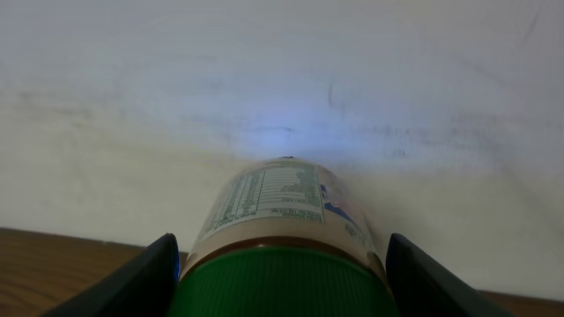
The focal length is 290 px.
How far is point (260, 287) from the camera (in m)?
0.061
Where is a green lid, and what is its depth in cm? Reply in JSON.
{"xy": [270, 281], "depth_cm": 6.2}
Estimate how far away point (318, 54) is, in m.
0.143
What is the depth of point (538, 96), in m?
0.137
